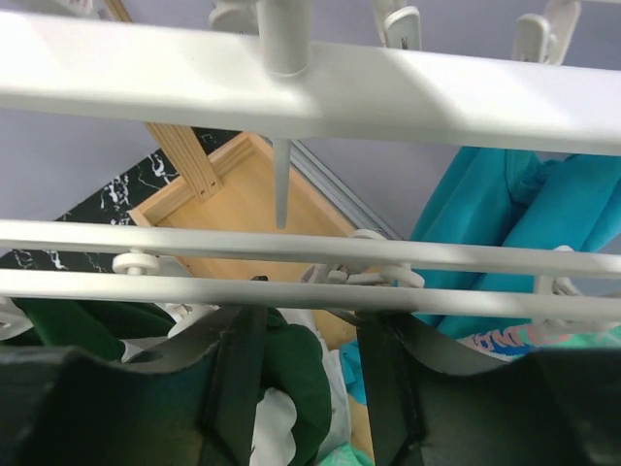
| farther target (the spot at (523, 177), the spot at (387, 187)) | the spot at (387, 187) |
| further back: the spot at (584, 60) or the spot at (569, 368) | the spot at (584, 60) |
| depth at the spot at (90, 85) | 8.9cm |
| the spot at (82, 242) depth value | 10.4cm |
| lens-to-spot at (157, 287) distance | 10.2cm |
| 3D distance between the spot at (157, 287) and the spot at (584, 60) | 31.5cm |
